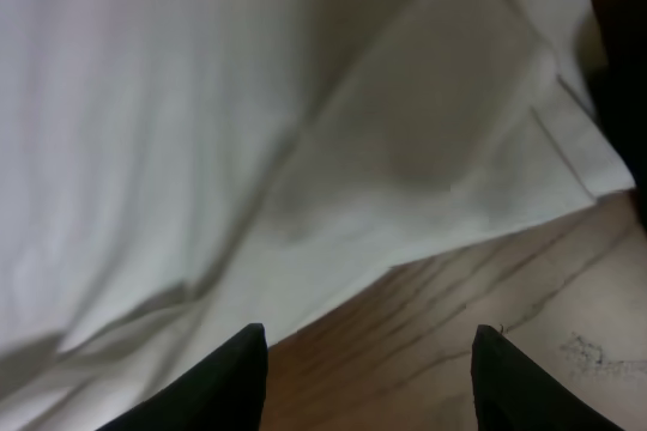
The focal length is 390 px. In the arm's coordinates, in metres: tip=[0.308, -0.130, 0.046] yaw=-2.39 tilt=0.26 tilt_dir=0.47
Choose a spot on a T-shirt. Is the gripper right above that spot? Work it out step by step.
T-shirt: at (554, 143)
Going straight down, the gripper lands at: (408, 255)
Error right in the picture ≈ 0.044 m
Error up in the picture ≈ 0.045 m
Picture right, in the arm's axes = (cos(yaw), sin(yaw)) = (cos(-2.39), sin(-2.39)) = (-0.731, -0.683)
Picture up, in the arm's axes = (-sin(yaw), cos(yaw)) = (0.683, -0.731)
Move = error right × picture right + error up × picture up = 0.044 × (-0.731, -0.683) + 0.045 × (0.683, -0.731) = (-0.001, -0.063) m
Target = tip + move = (0.308, -0.130) + (-0.001, -0.063) = (0.307, -0.193) m
Distance to move = √((-0.001)² + (-0.063)²) = 0.063 m
Lined up (within 0.02 m)? 0.063 ≥ 0.02, so no
